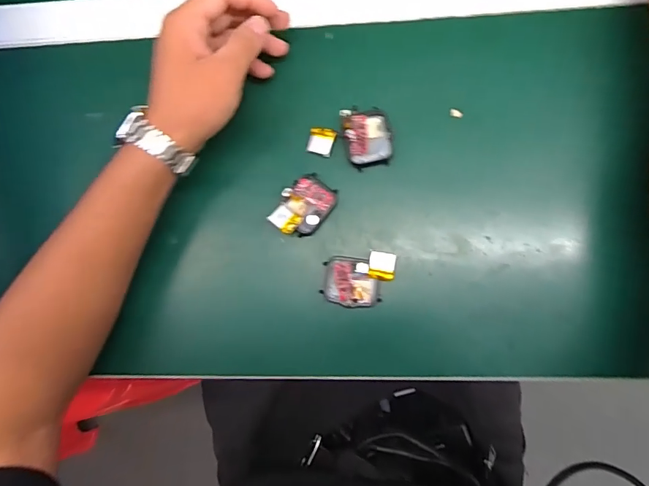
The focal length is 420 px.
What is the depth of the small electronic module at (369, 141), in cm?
34.2
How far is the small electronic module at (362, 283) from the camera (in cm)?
33.6
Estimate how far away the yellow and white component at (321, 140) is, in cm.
35.0
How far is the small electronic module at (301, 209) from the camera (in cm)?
34.3
